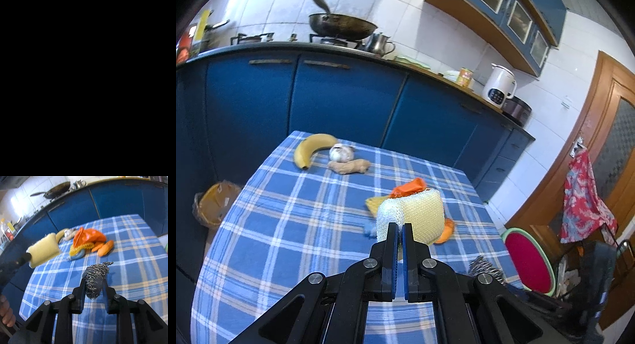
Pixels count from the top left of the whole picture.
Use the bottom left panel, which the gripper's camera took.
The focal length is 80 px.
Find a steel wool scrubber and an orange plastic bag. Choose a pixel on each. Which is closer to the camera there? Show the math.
Steel wool scrubber: pixel (96, 276), depth ≈ 11.9 cm
Orange plastic bag: pixel (89, 236), depth ≈ 22.6 cm
Comparison: 11.9 < 22.6
Answer: steel wool scrubber
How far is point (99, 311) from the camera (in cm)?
14.0
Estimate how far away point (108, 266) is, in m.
0.205
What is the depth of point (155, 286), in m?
0.128
